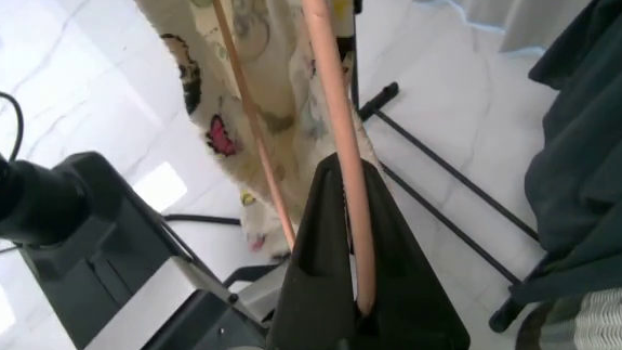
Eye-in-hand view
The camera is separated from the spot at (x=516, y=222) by 39.6 inches.
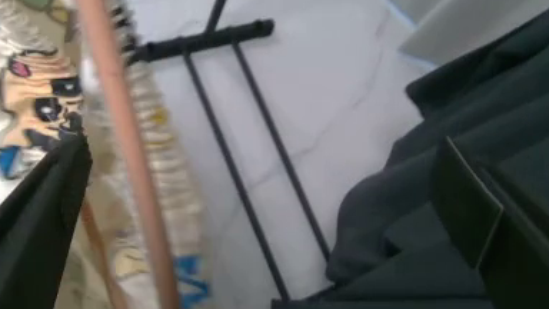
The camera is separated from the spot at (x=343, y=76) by 53.3 inches.
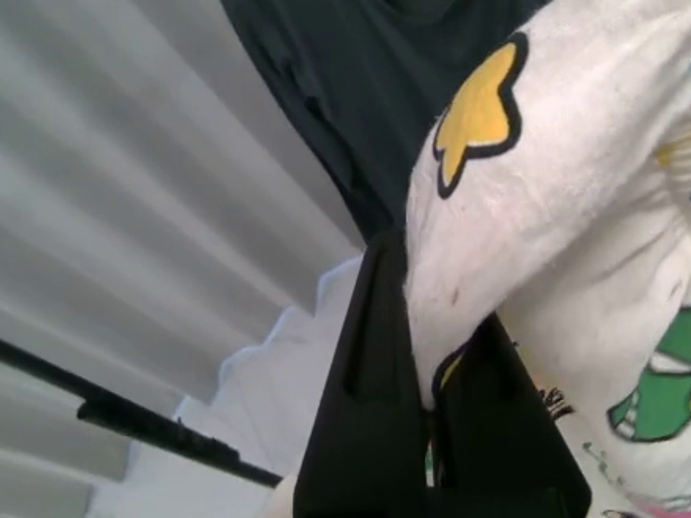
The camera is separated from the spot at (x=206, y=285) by 56.2 inches.
